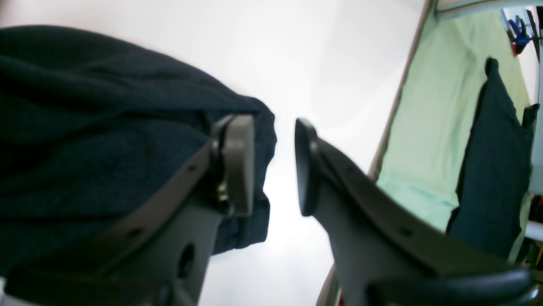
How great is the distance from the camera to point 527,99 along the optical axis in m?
0.746

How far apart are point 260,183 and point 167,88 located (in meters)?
0.105

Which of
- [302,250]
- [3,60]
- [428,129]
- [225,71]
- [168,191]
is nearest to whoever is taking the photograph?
[168,191]

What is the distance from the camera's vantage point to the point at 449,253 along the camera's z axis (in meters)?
0.048

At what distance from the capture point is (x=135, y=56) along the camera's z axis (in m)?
0.144

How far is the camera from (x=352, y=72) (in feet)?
0.850

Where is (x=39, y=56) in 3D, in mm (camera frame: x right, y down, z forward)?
(-124, -52, 121)

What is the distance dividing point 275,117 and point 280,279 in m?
0.162

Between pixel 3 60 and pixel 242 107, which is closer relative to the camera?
pixel 3 60

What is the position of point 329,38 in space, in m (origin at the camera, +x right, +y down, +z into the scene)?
(0.058, -0.116, 0.235)

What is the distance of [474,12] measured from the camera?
0.296 m

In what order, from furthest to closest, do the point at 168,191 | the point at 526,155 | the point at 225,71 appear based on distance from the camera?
the point at 526,155
the point at 225,71
the point at 168,191

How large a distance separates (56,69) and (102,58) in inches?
0.91

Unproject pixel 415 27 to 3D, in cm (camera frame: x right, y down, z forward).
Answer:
(20.0, -17.4, 32.1)

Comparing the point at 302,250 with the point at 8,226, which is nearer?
the point at 8,226

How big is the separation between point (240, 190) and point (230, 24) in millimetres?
147

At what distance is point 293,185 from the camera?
0.759 ft

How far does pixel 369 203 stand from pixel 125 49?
0.159 m

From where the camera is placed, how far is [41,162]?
125mm

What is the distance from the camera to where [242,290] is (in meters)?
0.213

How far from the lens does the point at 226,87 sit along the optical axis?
178 millimetres

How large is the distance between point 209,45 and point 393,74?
0.802 feet

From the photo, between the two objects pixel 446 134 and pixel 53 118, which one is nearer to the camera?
pixel 53 118
